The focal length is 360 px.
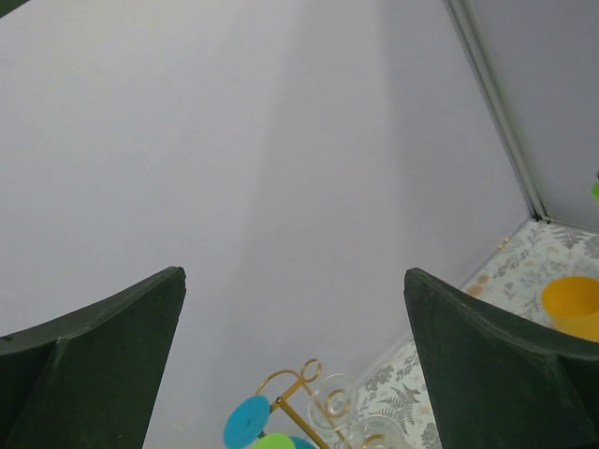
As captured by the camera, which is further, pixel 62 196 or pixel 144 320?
pixel 62 196

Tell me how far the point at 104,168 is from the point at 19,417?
592 millimetres

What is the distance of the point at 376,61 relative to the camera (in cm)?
70.7

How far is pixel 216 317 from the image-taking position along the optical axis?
0.696m

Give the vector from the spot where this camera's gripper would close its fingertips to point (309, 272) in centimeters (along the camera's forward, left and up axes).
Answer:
(60.0, -1.8, -7.0)

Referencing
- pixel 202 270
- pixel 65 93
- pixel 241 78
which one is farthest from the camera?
pixel 202 270

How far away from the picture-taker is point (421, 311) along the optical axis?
0.426ft

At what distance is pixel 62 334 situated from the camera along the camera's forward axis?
80 millimetres

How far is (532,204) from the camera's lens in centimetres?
93.5

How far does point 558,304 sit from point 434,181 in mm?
355

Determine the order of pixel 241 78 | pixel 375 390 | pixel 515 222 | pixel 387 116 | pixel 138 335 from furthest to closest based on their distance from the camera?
pixel 515 222 → pixel 375 390 → pixel 387 116 → pixel 241 78 → pixel 138 335

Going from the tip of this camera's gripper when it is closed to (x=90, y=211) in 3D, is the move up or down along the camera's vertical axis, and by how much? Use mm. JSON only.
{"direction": "up", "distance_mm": 47}

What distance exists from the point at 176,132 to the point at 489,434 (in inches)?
24.23

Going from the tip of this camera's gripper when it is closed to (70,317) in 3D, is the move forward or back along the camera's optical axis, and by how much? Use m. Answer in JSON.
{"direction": "back", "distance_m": 0.057}

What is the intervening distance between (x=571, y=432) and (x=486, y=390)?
2.3 centimetres

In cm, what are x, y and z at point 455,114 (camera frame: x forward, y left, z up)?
(80.2, -33.9, 25.4)

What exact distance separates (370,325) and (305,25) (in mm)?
634

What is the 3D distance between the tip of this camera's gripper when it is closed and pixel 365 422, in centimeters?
30.4

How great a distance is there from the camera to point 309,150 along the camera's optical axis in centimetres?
69.5

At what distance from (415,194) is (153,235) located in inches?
21.43

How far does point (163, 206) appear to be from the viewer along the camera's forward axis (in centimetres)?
62.0

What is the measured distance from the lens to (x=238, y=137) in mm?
643

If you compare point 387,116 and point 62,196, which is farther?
point 387,116

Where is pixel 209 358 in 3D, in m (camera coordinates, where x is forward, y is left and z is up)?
(0.708, 0.182, -0.252)

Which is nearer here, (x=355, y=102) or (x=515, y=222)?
(x=355, y=102)

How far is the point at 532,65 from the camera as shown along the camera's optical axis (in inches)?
27.78

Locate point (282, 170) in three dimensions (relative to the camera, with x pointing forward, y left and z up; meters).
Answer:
(0.684, 0.038, 0.110)
